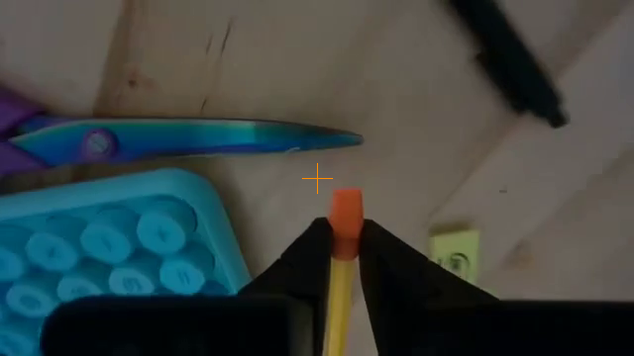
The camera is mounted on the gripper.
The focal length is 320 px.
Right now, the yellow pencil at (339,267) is 1 centimeter from the gripper tips.
